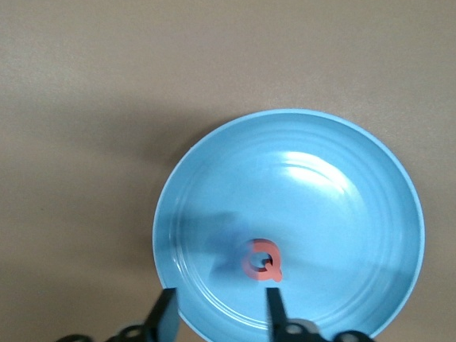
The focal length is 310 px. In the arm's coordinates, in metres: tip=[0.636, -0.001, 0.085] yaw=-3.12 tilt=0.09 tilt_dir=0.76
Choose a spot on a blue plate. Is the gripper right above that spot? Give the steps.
Blue plate: pixel (288, 200)
Going straight down, the gripper lands at: (234, 245)
Gap right in the picture: about 0.043 m
Gap up in the picture: about 0.036 m
Picture right, in the arm's axes = (cos(yaw), sin(yaw)) = (cos(-3.12), sin(-3.12)) = (-1.000, -0.022)
Picture up, in the arm's axes = (-sin(yaw), cos(yaw)) = (0.022, -1.000)
Move = gap right * picture right + gap up * picture up = 0.043 * (-1.000, -0.022) + 0.036 * (0.022, -1.000) = (-0.042, -0.037) m
New position = tip + move = (0.636, -0.001) + (-0.042, -0.037) = (0.594, -0.038) m
Distance to move = sqrt((-0.042)^2 + (-0.037)^2) = 0.056 m
Lined up (within 0.02 m)? 0.056 >= 0.02, so no
